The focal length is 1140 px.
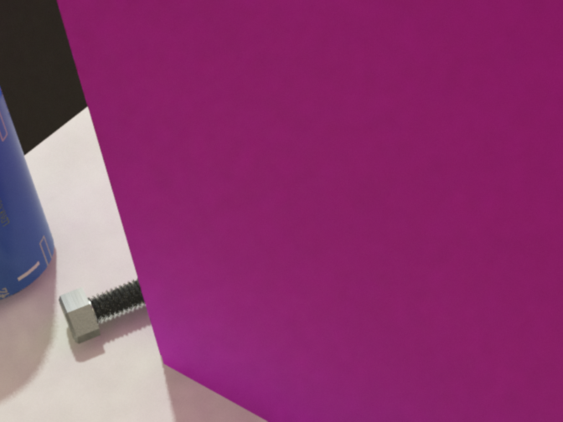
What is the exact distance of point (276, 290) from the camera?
483mm

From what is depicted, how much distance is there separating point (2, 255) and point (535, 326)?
0.338 m

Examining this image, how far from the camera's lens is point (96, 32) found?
45.0 cm

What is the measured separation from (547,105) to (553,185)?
1.15 inches

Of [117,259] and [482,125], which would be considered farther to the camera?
[117,259]

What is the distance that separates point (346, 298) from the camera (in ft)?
1.484

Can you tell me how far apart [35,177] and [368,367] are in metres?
0.332

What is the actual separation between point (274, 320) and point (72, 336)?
0.165 metres

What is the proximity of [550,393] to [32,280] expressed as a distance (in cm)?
34.1

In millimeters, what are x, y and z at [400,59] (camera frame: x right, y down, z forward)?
(37, -47, 351)

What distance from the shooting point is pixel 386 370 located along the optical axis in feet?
1.529

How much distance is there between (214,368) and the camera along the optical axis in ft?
1.860

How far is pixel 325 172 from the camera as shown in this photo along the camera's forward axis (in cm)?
41.1

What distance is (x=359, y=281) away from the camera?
43.9 centimetres

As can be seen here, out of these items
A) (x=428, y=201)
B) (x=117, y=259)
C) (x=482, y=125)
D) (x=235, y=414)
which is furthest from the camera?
(x=117, y=259)

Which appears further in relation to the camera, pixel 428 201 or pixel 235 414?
pixel 235 414

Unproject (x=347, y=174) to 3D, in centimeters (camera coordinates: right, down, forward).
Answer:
(2.3, -1.3, 40.3)

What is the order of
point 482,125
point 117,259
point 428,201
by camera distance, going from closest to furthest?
1. point 482,125
2. point 428,201
3. point 117,259

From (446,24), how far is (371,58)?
0.116ft

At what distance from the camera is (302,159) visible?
415 mm

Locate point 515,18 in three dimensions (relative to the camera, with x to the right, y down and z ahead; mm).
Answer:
(65, -53, 313)

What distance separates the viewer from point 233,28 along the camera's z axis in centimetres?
39.4

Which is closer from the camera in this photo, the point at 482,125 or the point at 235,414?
the point at 482,125
